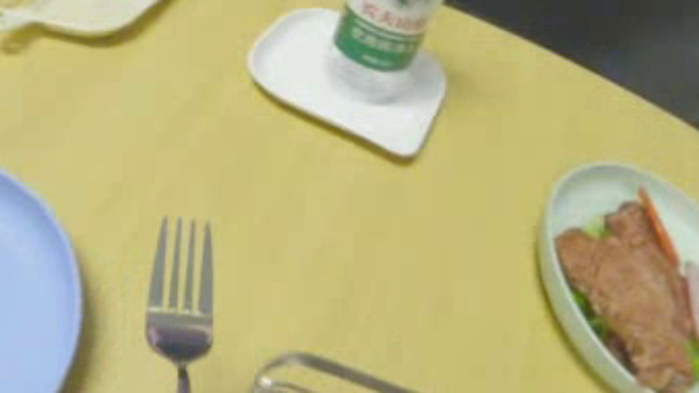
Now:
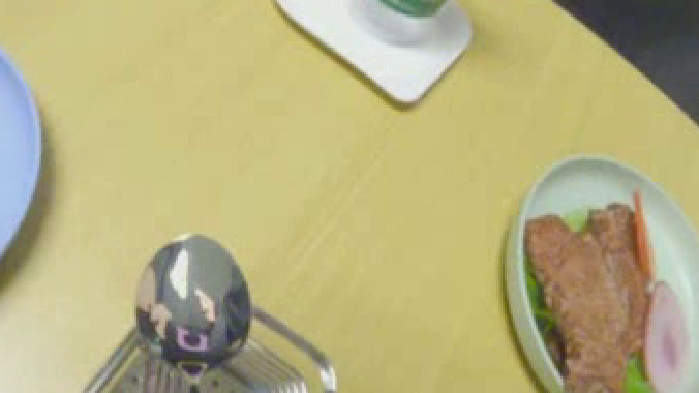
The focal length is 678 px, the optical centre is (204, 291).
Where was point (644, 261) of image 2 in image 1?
[667, 248]
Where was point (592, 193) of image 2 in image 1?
[602, 198]
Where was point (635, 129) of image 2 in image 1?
[621, 132]
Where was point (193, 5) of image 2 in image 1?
[179, 102]
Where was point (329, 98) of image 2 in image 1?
[335, 167]
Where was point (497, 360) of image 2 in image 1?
[564, 378]
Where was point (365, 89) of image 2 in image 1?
[364, 152]
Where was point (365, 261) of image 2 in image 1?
[417, 316]
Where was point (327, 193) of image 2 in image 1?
[362, 258]
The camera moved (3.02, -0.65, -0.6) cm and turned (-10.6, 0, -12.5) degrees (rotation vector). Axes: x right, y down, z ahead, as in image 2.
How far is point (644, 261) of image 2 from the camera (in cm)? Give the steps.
In image 1: (667, 248)
Lens distortion: too large to triangulate
Depth ~ 36.8 cm
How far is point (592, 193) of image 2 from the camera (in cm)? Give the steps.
In image 1: (602, 198)
Lens distortion: too large to triangulate
Depth ~ 40.2 cm
